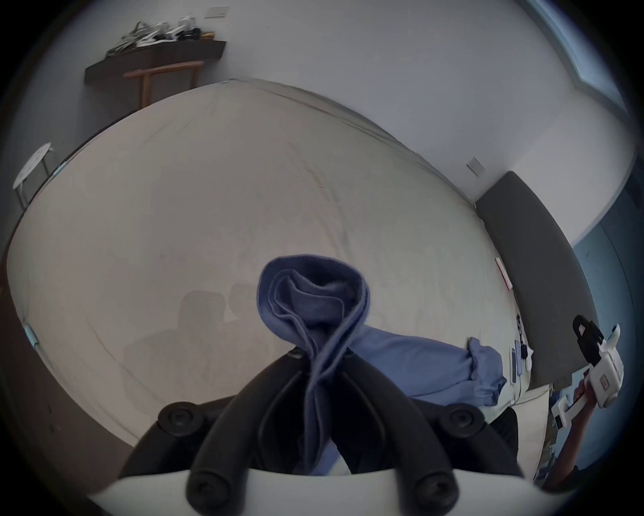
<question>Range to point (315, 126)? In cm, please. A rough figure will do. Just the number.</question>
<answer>58</answer>
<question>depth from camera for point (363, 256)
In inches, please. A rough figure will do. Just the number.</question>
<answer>13</answer>
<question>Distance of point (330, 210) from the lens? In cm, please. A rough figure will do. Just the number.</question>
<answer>35</answer>
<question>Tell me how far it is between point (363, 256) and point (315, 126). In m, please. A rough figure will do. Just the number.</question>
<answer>0.55</answer>
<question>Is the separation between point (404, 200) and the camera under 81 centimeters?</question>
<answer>Yes</answer>
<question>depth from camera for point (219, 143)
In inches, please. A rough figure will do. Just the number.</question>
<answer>13</answer>
